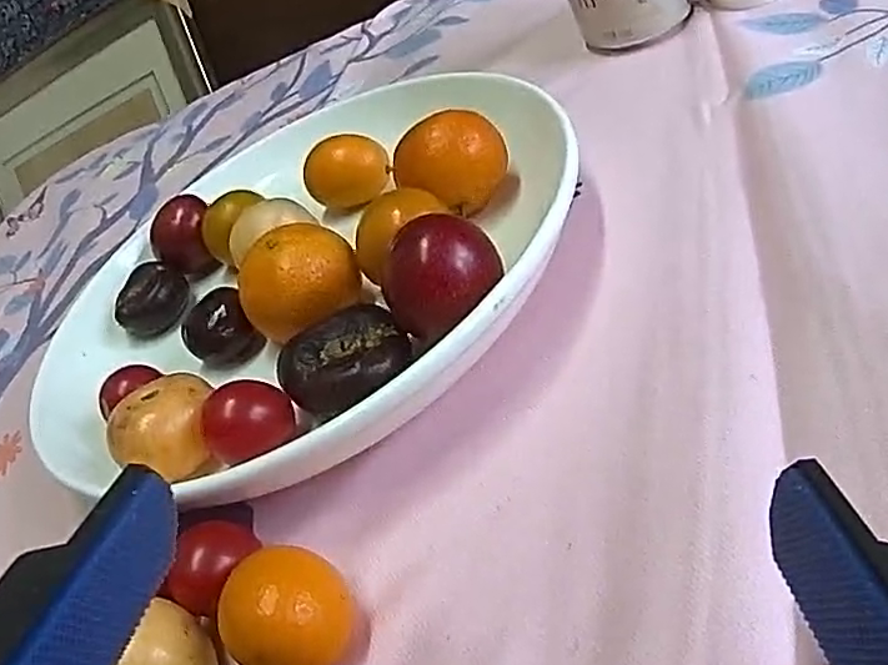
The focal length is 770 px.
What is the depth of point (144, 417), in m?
0.241
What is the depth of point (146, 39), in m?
1.187
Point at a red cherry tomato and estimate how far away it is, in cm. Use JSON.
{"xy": [245, 417], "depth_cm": 23.1}
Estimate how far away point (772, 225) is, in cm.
24.3
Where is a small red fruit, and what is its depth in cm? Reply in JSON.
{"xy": [446, 265], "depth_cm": 23.4}
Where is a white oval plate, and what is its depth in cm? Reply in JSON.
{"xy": [65, 388], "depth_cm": 30.8}
